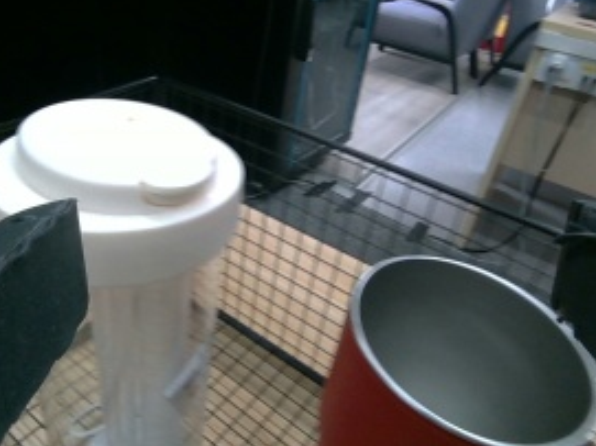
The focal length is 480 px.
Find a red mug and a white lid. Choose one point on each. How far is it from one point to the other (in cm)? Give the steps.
Red mug: pixel (462, 370), depth ≈ 21.1 cm
White lid: pixel (119, 154), depth ≈ 14.8 cm
Offset in the image plane ≈ 16.0 cm
Depth offset = 21.1 − 14.8 = 6.3 cm
Straight-line distance = √(offset in the image plane² + depth offset²) = √(16.0² + 6.3²) = 17.2 cm
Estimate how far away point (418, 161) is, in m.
2.095
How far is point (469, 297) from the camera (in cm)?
20.3
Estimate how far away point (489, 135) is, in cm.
248.3
